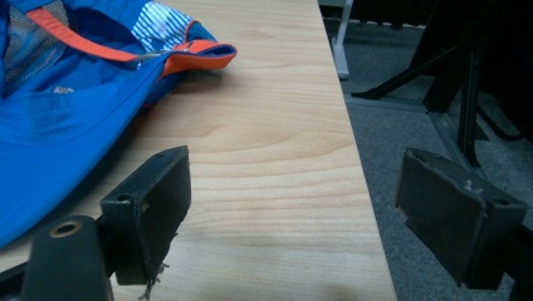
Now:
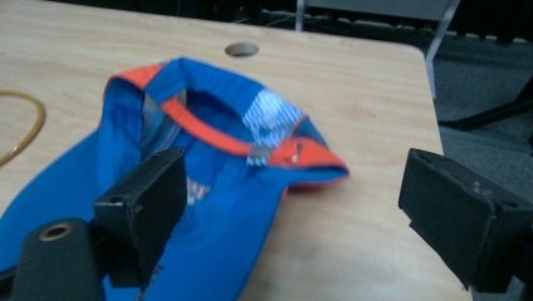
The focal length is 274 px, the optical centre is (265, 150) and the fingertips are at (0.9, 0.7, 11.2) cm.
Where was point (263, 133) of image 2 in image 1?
[156, 44]
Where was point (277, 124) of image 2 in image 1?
[168, 31]
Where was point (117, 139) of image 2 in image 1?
out of view
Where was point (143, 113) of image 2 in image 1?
[10, 34]
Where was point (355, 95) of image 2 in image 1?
[254, 24]
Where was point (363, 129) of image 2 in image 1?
[261, 46]
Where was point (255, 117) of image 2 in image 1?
[145, 27]
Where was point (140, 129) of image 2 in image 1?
[2, 45]
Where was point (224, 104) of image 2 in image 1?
[112, 22]
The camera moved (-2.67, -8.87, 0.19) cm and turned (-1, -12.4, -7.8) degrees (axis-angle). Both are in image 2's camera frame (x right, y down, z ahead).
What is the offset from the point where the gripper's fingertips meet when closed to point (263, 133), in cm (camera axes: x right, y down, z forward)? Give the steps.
In image 1: (156, 44)
Lens distortion: small
Without the rotation = (156, 44) rotated by (1, 12.4, 7.8) degrees = (234, 35)
Parallax in y = 35 - 133 = -98 px
Pixels from centre = 35 - 150 = -115 px
Depth = (focal length * move down - pixels from centre * move ahead) / parallax = (274 * (-8.87) - (-115) * 0.19) / (-98) = (-2430.38 - (-21.85)) / (-98) = -2408.53 / (-98) = 24.6 cm
Right of the camera = (x - centre x) * depth / focal length = (263 - 265) * 24.6 / 274 = -0.2 cm
Down from the camera = (y - centre y) * depth / focal length = (133 - 150) * 24.6 / 274 = -1.5 cm
Offset = (right, down, depth) - fingertips = (-0.2, -1.5, 24.6) - (0.9, 0.7, 11.2) = (-1.1, -2.2, 13.4) cm
Between the fingers? no
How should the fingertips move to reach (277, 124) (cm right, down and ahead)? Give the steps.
In image 1: (168, 31)
Lens distortion: small
Without the rotation = (168, 31) rotated by (1, 12.4, 7.8) degrees = (247, 23)
Parallax in y = 23 - 124 = -101 px
Pixels from centre = 23 - 150 = -127 px
Depth = (focal length * move down - pixels from centre * move ahead) / parallax = (274 * (-8.87) - (-127) * 0.19) / (-101) = (-2430.38 - (-24.13)) / (-101) = -2406.25 / (-101) = 23.8 cm
Right of the camera = (x - centre x) * depth / focal length = (277 - 265) * 23.8 / 274 = 1.0 cm
Down from the camera = (y - centre y) * depth / focal length = (124 - 150) * 23.8 / 274 = -2.3 cm
Offset = (right, down, depth) - fingertips = (1.0, -2.3, 23.8) - (0.9, 0.7, 11.2) = (0.1, -3.0, 12.6) cm
Between the fingers? no
